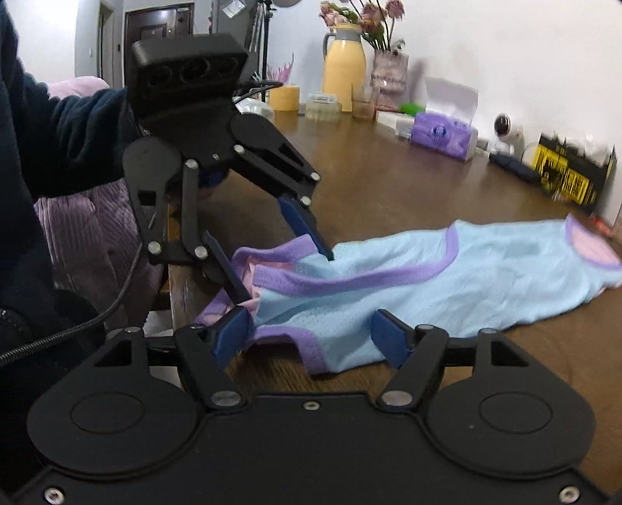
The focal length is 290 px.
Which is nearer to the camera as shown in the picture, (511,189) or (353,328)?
(353,328)

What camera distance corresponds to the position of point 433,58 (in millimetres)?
790

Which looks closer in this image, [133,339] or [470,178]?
[133,339]

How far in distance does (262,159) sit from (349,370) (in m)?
0.165

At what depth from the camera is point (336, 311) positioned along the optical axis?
16.5cm

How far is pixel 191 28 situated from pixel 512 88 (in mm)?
4445

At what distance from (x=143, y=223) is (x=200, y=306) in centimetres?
7.0

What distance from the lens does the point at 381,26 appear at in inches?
29.36

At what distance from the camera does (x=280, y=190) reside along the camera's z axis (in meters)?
0.220

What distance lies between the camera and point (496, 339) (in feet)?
0.251

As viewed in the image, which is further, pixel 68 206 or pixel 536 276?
pixel 68 206

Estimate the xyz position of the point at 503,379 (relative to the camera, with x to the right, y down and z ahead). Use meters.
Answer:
(0.046, 0.033, 0.054)

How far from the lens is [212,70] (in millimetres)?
164

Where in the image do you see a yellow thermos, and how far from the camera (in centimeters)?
(344, 70), 79.6 centimeters

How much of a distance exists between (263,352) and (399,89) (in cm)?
98.4

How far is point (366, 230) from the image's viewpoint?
27.9 cm

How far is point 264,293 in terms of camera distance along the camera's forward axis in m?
0.162

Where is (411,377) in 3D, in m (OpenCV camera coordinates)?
(0.025, 0.033, 0.064)
